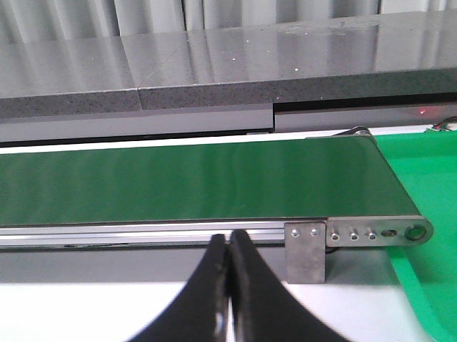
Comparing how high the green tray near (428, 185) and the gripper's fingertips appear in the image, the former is higher.
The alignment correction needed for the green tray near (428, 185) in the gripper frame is 23.6cm to the right and 9.9cm down.
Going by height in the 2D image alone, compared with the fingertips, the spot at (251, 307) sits lower.
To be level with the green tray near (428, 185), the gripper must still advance 27.8cm.
